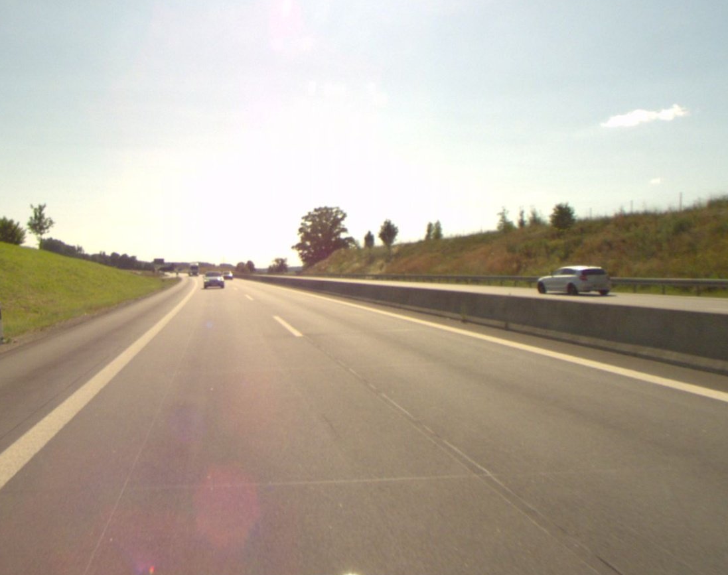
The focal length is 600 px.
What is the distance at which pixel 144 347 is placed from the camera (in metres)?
12.9

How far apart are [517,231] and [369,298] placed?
138ft

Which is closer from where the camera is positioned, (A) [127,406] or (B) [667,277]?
(A) [127,406]

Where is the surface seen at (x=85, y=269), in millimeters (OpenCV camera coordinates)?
(-25101, -1573, 50161)

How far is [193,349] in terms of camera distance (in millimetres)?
12363

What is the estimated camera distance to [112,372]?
9441 mm

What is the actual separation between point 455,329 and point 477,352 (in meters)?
3.77

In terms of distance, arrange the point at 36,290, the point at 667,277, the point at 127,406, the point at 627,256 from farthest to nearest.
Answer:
1. the point at 627,256
2. the point at 667,277
3. the point at 36,290
4. the point at 127,406

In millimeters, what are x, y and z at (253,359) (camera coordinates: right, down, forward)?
(-2097, 1324, 10941)

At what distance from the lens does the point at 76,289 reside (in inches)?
1487

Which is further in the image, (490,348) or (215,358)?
(490,348)

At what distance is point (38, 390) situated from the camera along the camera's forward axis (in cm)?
789

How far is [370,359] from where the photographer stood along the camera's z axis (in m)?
10.9

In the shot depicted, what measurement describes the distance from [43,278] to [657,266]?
121ft

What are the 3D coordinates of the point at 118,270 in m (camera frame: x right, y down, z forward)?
(-29.97, -2.05, 68.45)

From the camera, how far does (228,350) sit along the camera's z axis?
12.3m

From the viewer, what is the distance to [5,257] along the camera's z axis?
110 feet

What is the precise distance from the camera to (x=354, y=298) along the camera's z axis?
29.4 m

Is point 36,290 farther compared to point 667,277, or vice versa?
point 667,277

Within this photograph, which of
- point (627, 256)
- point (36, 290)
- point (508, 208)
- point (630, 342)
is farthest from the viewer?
point (508, 208)

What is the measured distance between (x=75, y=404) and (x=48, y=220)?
2320 inches

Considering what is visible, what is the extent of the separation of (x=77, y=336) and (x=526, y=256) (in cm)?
4723

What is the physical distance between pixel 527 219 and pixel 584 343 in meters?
63.4
